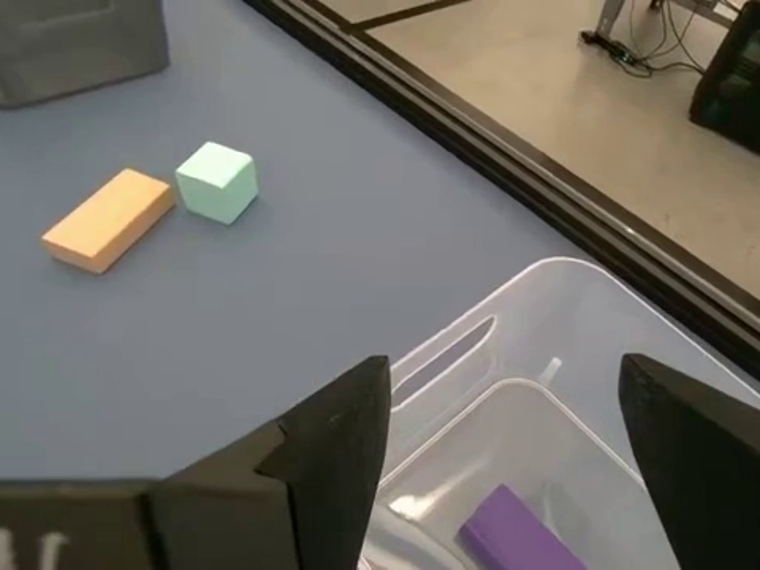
To push the salmon-orange bar @ (91, 238) off the farther of the photo's left and right edges, which side of it do I poke, right or left?
(A) left
(B) right
Answer: A
Sweeping your eyes across the image from right to left, which do you reach first, the light teal cube @ (217, 176) or the purple block @ (509, 540)?
(A) the purple block
(B) the light teal cube
Answer: A
If a vertical line is drawn on the image halfway between the salmon-orange bar @ (91, 238) and the light teal cube @ (217, 176), is the light teal cube @ (217, 176) to its right or left?
(A) right
(B) left
Answer: A
